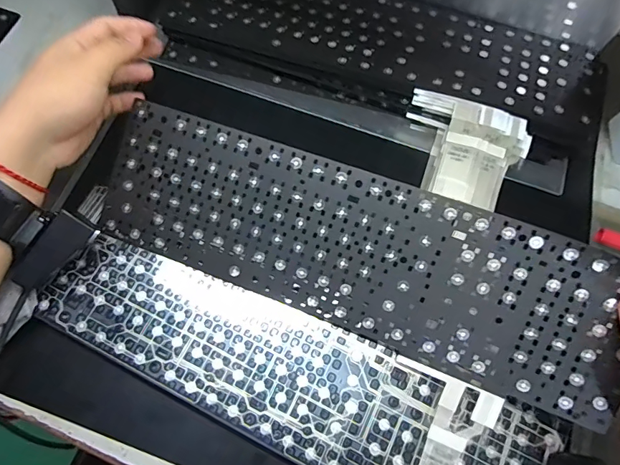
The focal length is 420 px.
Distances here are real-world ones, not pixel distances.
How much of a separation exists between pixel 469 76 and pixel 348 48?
0.124 meters

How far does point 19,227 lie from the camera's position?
1.011ft

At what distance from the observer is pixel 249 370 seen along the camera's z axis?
328mm

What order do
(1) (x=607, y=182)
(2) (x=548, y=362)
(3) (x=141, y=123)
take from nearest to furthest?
(2) (x=548, y=362)
(3) (x=141, y=123)
(1) (x=607, y=182)

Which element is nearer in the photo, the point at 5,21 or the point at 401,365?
the point at 401,365

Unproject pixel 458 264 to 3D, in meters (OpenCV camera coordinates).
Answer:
(0.110, 0.025, 0.321)

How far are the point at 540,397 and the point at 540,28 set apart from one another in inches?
15.17

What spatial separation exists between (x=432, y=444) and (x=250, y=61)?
407 millimetres

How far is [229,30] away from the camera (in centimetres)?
45.9

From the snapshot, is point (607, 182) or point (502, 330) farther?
point (607, 182)

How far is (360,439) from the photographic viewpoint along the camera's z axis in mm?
314

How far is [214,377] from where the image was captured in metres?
0.322

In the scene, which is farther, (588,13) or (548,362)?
(588,13)

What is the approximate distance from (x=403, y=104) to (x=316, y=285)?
221 millimetres

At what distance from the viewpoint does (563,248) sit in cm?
30.5

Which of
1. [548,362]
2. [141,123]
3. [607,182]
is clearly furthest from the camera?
[607,182]

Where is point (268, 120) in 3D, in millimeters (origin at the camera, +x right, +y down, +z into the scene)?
(-48, -124, 475)

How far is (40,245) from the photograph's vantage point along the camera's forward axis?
1.044ft

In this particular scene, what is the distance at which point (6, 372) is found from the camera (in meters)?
0.333

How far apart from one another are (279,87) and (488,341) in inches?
12.84

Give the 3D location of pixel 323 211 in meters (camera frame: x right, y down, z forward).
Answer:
(0.010, -0.016, 0.337)

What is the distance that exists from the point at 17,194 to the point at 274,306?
0.700ft

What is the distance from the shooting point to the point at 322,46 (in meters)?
0.452
